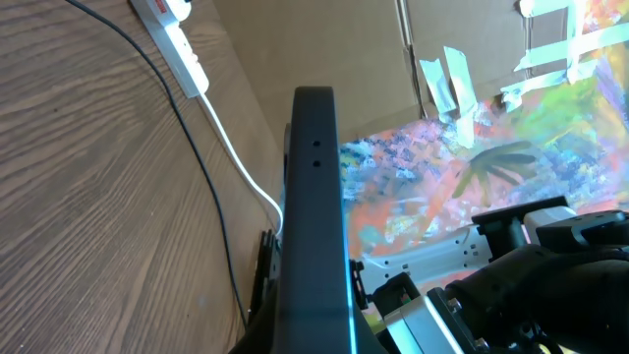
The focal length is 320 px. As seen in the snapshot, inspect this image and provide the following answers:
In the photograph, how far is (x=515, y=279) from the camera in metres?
0.213

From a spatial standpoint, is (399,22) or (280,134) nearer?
(399,22)

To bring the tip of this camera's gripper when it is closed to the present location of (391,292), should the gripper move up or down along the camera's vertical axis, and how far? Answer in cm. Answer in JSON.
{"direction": "down", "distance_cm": 4.2}

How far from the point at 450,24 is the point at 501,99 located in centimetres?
29.1

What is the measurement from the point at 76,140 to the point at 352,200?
92.2 centimetres

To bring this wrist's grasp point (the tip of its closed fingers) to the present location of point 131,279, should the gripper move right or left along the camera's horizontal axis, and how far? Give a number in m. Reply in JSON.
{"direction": "left", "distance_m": 0.162}

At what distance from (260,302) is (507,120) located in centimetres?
91.7

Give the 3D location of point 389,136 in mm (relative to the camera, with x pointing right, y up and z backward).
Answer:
(231, 129, -996)

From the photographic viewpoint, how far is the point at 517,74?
904 millimetres

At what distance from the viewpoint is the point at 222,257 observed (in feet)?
1.470

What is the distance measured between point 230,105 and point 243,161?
0.129 meters

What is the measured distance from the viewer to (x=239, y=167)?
60.0 centimetres

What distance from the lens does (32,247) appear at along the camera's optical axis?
209mm

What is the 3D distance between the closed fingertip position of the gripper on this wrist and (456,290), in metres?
0.172

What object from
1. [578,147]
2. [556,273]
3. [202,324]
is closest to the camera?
[556,273]

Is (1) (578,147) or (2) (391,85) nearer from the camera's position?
(2) (391,85)

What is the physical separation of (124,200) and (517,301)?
1.089 ft

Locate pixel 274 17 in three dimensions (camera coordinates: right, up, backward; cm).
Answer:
(-10.3, 40.5, -80.3)

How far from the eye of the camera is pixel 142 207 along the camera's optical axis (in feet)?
1.054

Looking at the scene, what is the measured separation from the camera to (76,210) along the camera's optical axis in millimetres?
247

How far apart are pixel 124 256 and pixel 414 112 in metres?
0.855

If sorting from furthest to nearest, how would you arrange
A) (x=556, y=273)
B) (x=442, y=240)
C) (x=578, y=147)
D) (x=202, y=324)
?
(x=578, y=147) → (x=442, y=240) → (x=202, y=324) → (x=556, y=273)

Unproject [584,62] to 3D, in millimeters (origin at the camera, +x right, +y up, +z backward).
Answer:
(761, 326, -895)

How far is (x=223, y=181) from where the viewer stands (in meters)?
0.525

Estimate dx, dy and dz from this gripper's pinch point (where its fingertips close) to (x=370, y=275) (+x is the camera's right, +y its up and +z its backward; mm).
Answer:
(75, -100, -339)

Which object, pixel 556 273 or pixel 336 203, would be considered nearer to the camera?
pixel 336 203

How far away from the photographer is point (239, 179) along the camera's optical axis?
594 mm
